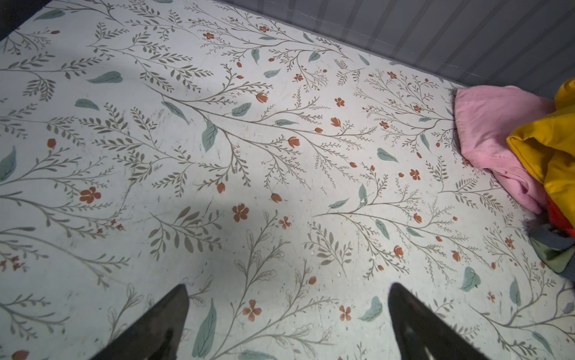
Q1. Give the horizontal offset in the image from the fingertips to the dusty pink cloth at pixel column 492, row 109. In inches, please. Use signs: + is right.
A1. 13.4

Q2. What's the forward offset of the dusty pink cloth at pixel column 492, row 109 from the fingertips along the tool axis? In inches, please.
A2. 11.0

Q3. How far up or down in the gripper frame must the TCP shift to be aligned with the dusty pink cloth at pixel column 492, row 109? In inches, please. Positive means up.
A3. 1.5

